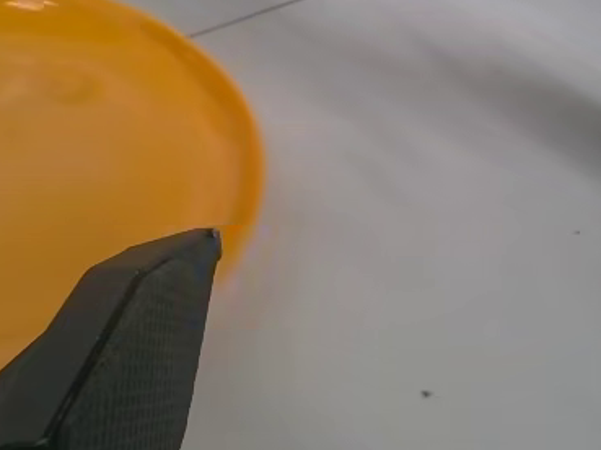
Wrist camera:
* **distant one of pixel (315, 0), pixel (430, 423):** pixel (315, 0)
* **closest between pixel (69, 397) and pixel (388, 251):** pixel (69, 397)
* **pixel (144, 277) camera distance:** 0.08 m
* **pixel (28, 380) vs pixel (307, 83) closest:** pixel (28, 380)
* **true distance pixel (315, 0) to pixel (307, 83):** 0.08 m
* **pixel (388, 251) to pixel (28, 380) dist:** 0.20 m
